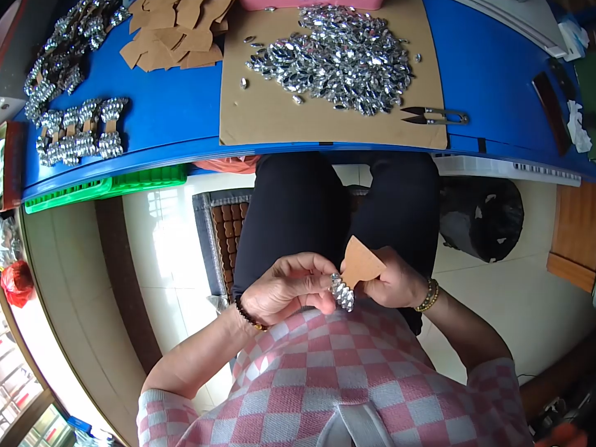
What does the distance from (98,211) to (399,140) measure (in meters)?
1.28

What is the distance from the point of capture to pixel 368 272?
0.795 feet

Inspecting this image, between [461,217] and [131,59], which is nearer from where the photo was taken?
[131,59]

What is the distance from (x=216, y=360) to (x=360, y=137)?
1.060 ft

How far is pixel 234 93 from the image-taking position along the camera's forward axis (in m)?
0.27

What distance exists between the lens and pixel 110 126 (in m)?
0.26

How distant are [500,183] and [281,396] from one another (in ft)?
3.21

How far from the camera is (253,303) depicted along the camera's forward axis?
27.1 centimetres

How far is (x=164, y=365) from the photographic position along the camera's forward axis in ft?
0.83

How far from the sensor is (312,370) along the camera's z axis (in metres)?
0.19

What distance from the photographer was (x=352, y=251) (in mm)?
253

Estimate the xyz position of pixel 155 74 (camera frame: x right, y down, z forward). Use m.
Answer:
(-0.197, -0.208, 0.265)

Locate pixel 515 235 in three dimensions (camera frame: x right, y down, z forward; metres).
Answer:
(0.817, 0.038, 0.687)

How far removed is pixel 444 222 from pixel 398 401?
79.3 centimetres

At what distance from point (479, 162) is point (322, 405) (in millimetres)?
644

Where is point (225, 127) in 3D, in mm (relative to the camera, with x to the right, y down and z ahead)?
(-87, -115, 278)

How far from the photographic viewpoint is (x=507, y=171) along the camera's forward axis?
1.329 feet

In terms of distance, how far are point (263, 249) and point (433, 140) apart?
0.32 m

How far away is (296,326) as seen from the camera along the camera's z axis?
0.31 metres
